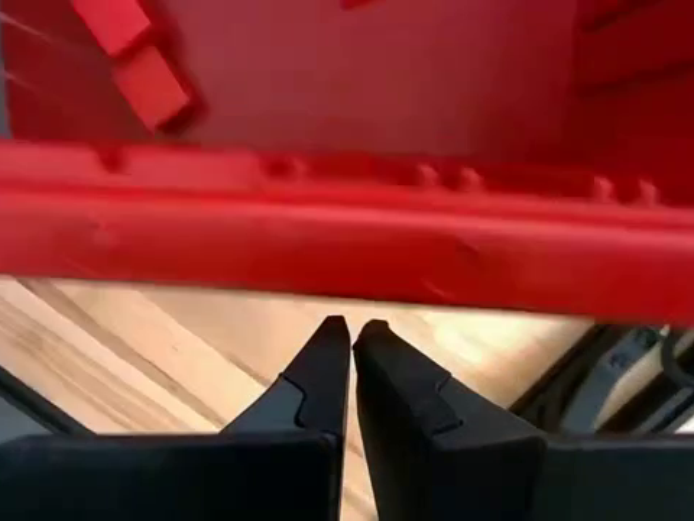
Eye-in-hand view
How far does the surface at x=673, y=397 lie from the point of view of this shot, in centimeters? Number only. 28.7
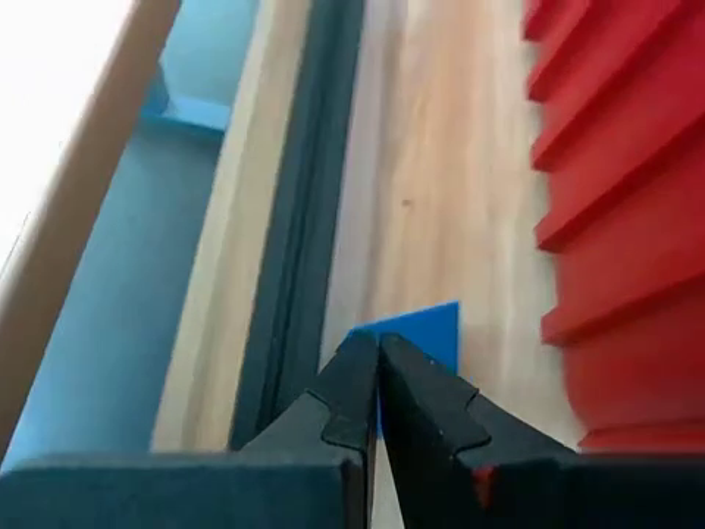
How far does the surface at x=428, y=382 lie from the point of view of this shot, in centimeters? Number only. 7.8
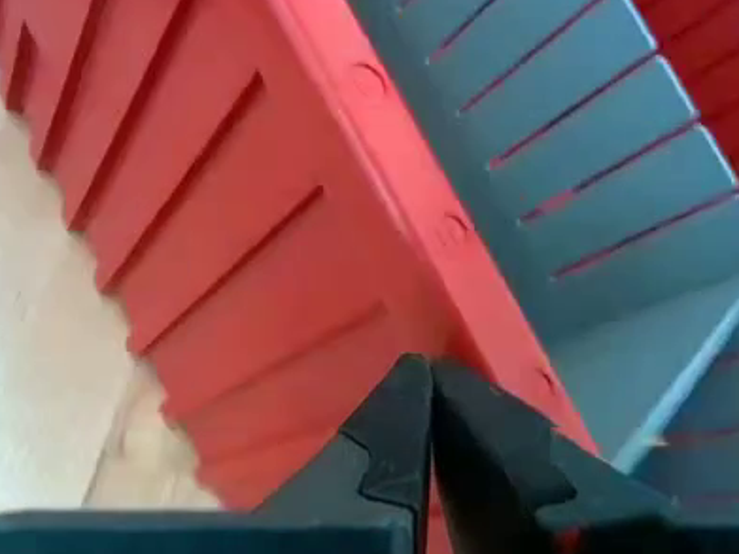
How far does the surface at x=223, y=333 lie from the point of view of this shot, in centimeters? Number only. 19.9
